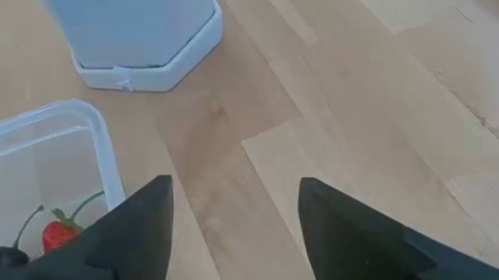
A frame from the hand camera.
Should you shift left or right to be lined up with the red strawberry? left
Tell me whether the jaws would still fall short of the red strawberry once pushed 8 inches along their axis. no
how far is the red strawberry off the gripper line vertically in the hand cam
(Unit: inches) 2.9 inches down
